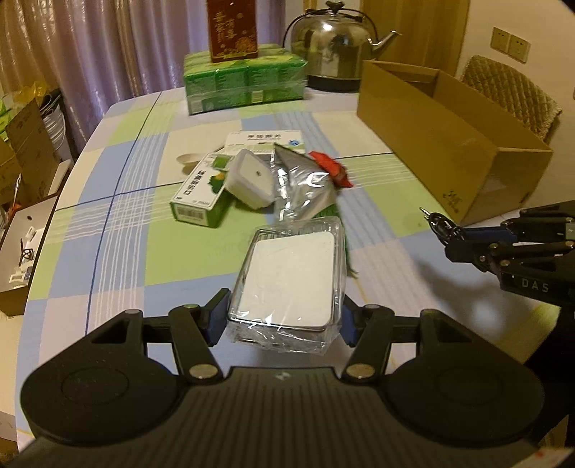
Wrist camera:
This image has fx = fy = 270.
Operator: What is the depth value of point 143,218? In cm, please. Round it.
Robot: Roughly 32 cm.
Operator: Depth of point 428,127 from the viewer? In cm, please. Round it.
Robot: Roughly 32 cm.
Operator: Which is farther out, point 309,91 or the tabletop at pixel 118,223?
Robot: Point 309,91.
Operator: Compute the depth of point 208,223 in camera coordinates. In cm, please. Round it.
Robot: Roughly 30 cm.
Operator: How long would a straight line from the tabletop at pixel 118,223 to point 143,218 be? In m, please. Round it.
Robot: Roughly 0.04 m.
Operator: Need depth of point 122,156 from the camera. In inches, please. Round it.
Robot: Roughly 16 in.
